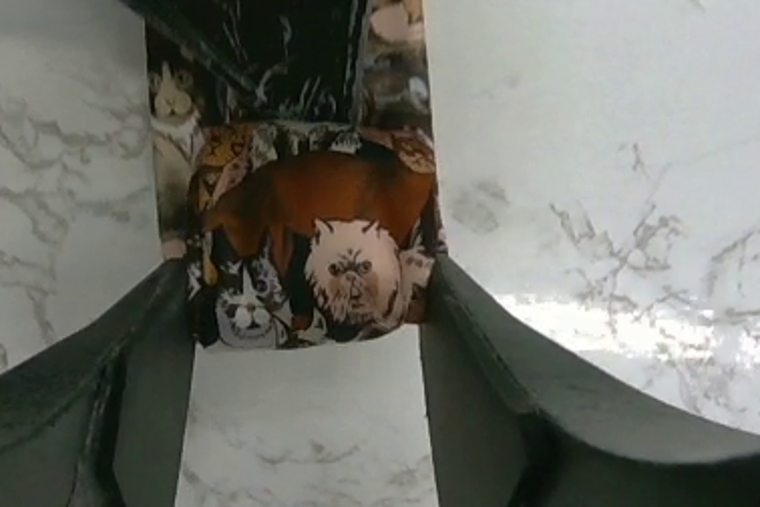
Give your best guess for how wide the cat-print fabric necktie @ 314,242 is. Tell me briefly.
Roughly 5 centimetres.
